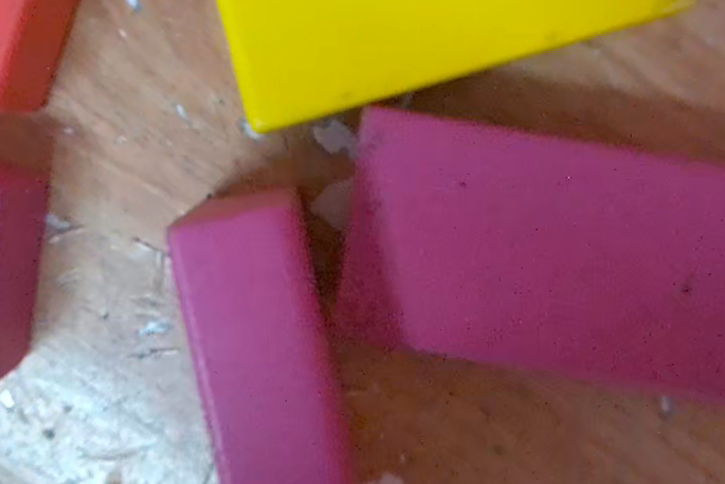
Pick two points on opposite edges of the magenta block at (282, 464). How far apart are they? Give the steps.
Physical size ≈ 1.6 cm
Edge pixels: (218, 479), (353, 449)
Size in the image = √((353 − 218)² + (479 − 449)²) = 138 px
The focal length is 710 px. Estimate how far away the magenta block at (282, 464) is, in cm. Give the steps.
Depth = focal length × physical size / size in the image = 710 × 1.6 / 138 = 8.2 cm
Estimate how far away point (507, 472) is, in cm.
11.2
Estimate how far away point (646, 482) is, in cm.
11.0
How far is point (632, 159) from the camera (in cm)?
9.0
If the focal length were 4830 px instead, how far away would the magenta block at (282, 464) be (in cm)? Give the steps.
Depth = focal length × physical size / size in the image = 4830 × 1.6 / 138 = 56.0 cm
